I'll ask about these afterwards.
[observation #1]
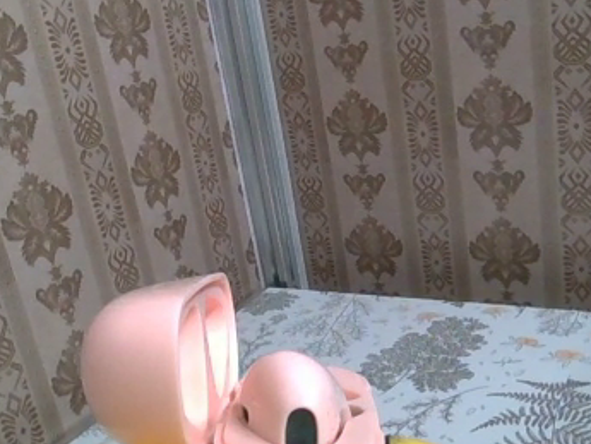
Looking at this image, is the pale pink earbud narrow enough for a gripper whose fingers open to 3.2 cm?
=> Yes
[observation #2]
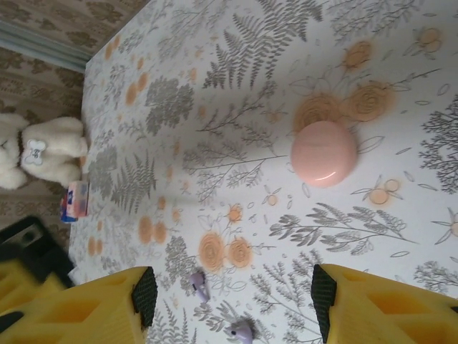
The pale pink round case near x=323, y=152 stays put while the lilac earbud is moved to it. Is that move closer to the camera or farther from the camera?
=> Closer
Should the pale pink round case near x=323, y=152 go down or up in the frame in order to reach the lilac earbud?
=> Down
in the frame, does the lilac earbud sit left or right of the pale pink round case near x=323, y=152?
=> Left
